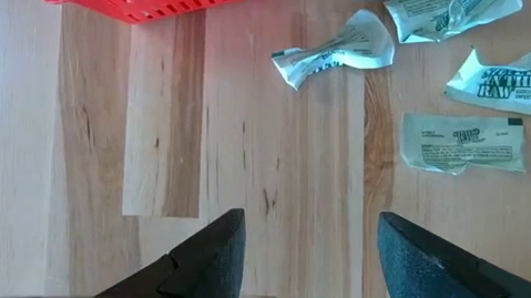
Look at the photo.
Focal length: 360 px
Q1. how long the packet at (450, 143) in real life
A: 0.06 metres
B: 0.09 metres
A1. A

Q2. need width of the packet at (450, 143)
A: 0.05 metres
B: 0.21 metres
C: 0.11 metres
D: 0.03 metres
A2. D

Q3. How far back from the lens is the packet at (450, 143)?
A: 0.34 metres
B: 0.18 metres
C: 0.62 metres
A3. B

